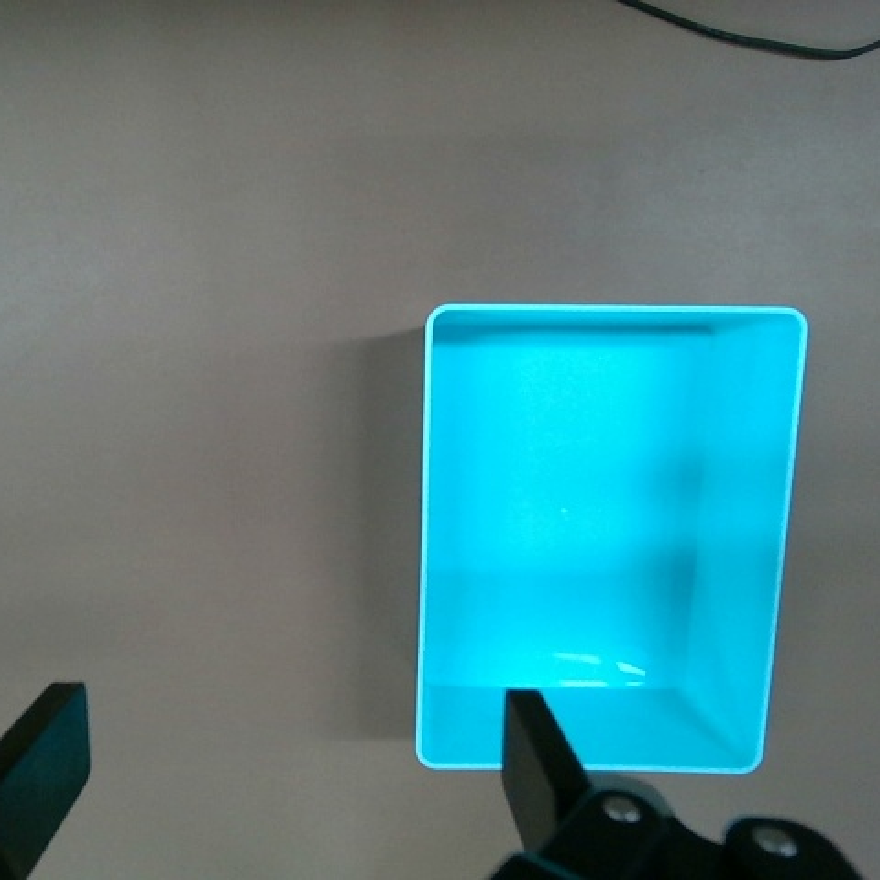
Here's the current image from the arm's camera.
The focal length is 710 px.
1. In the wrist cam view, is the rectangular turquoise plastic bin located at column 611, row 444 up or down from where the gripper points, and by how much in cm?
1.3 centimetres up.
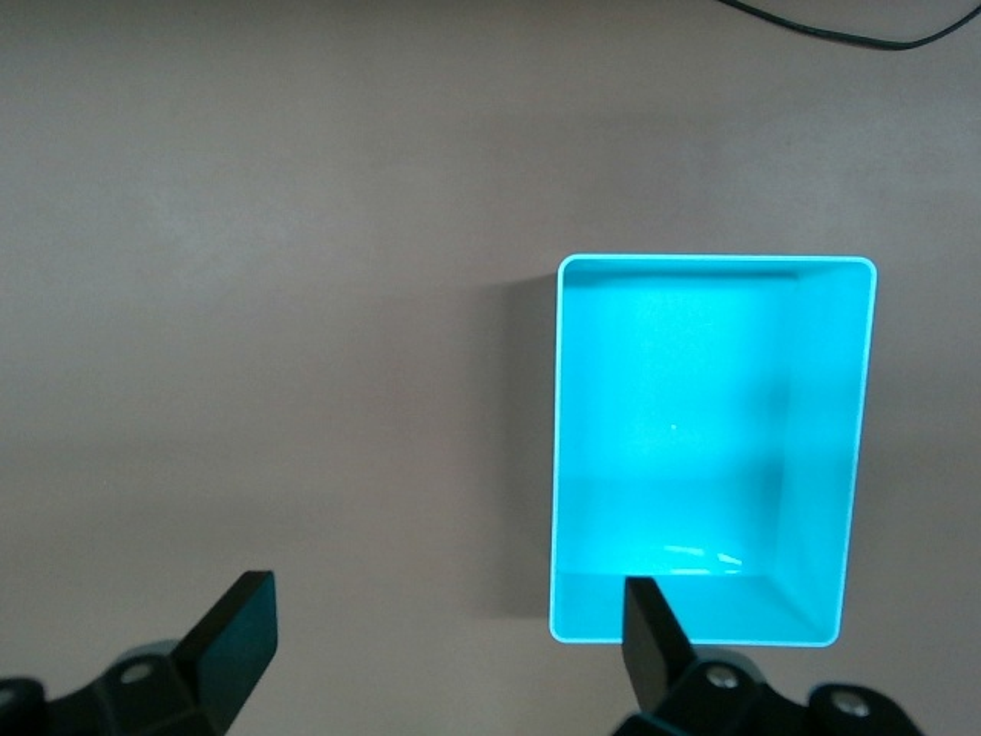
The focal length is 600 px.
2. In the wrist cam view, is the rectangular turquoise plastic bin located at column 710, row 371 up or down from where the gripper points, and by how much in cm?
1.3 centimetres up.
